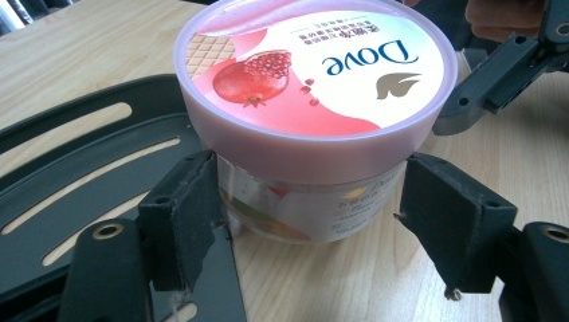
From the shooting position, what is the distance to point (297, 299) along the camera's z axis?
0.147m

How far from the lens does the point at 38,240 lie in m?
0.170

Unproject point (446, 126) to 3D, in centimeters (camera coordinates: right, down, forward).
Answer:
(6.2, -1.3, 11.2)

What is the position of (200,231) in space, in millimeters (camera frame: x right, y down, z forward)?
(-23, 19, 80)

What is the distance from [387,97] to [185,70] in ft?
0.192

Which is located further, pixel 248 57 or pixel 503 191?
pixel 503 191

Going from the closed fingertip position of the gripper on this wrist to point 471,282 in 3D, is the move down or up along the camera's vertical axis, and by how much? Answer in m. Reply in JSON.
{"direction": "down", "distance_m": 0.020}

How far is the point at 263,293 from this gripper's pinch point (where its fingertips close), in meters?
0.073

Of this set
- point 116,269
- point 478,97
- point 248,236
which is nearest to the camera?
point 116,269

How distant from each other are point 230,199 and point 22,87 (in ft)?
0.960

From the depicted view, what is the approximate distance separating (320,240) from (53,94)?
0.288 m

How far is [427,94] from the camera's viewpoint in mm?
80

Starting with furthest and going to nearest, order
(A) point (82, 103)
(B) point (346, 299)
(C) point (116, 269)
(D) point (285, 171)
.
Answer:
1. (A) point (82, 103)
2. (B) point (346, 299)
3. (D) point (285, 171)
4. (C) point (116, 269)

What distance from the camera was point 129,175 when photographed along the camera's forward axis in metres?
0.199

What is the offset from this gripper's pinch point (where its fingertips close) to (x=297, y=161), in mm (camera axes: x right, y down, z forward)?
(-6, -7, -41)

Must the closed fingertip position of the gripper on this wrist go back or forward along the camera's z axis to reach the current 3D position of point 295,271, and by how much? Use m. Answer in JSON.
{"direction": "forward", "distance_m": 0.042}

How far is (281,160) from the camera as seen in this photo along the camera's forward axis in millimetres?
73

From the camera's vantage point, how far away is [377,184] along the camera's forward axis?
0.289 feet

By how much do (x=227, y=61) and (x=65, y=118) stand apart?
6.61 inches

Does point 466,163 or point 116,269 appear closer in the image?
point 116,269

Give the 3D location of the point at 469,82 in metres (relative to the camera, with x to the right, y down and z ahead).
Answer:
(0.067, -0.029, 0.104)

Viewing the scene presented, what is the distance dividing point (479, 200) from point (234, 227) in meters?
0.137

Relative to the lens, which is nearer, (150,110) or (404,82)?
(404,82)

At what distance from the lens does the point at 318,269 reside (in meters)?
0.157

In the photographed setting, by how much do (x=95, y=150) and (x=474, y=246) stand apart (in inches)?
9.27

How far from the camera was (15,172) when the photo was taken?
19.1 cm

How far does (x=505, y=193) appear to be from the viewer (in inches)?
7.20
